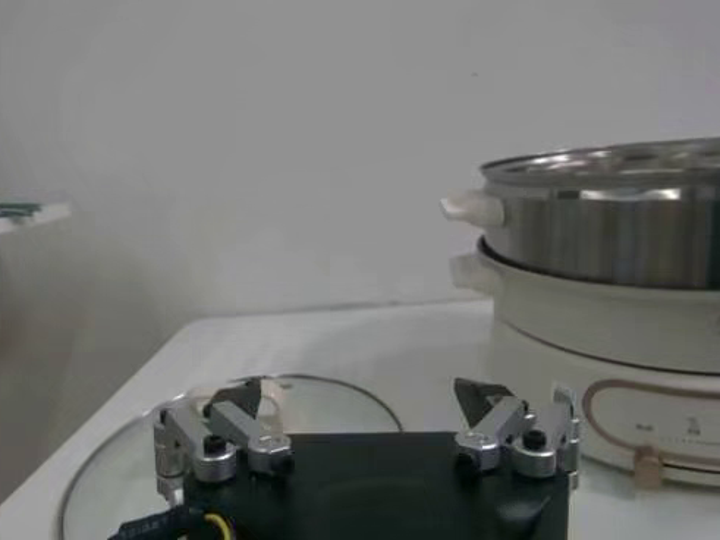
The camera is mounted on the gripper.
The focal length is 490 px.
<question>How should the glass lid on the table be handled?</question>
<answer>Gently, lifting by its handle</answer>
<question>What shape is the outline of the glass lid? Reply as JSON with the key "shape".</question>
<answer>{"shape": "round"}</answer>
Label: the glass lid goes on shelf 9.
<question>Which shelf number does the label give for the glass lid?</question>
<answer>Shelf 9</answer>
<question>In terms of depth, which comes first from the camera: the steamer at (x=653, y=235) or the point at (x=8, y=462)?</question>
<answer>The steamer at (x=653, y=235)</answer>
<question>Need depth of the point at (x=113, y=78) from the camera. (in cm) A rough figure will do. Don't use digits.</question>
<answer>Sixty-nine centimetres</answer>
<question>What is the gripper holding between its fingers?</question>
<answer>Nothing</answer>
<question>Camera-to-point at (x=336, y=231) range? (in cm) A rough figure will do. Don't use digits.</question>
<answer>Seventy-four centimetres</answer>
